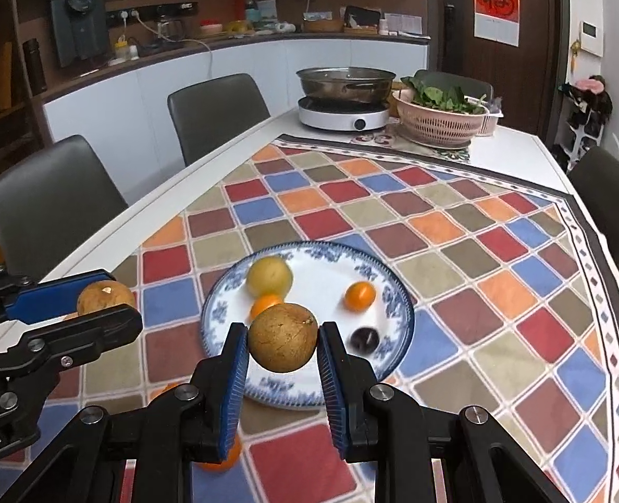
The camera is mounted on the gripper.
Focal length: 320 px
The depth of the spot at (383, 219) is 47 centimeters.
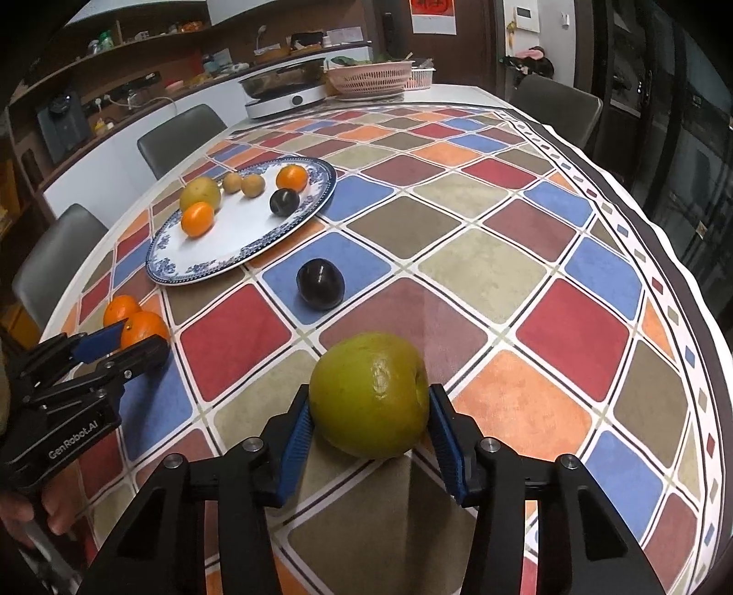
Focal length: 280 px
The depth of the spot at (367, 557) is 8 centimeters.
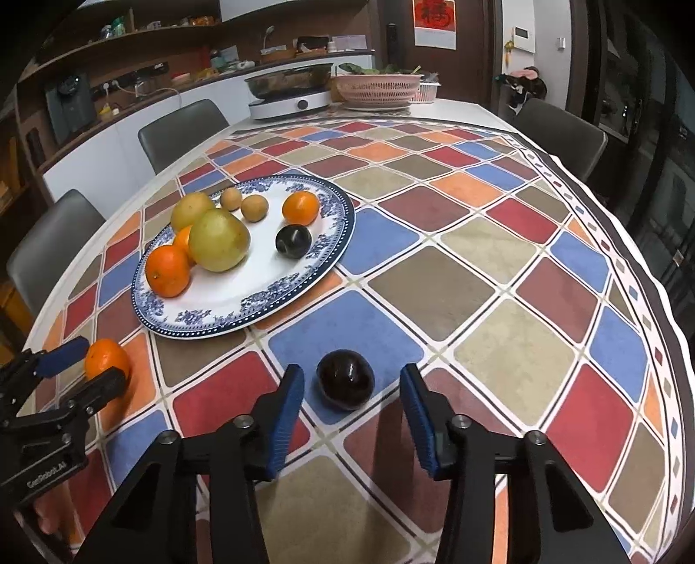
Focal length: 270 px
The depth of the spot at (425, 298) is 17 centimeters.
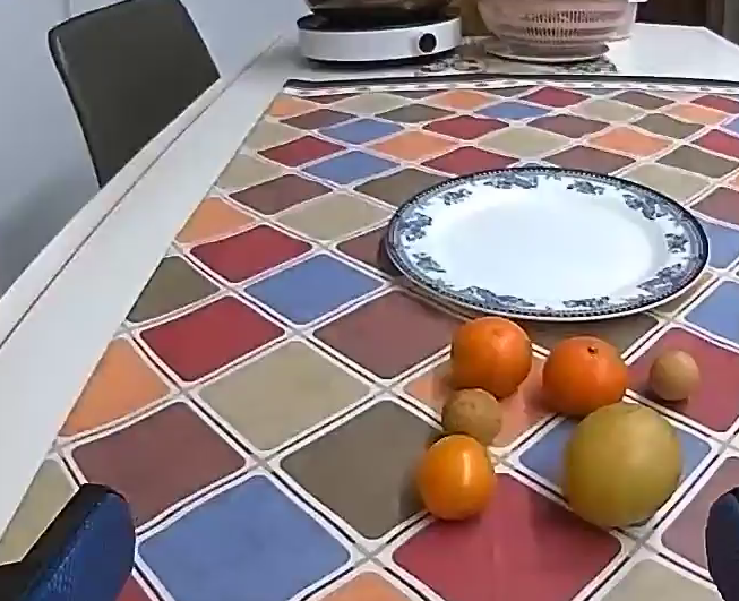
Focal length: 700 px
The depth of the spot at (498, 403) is 31 centimeters.
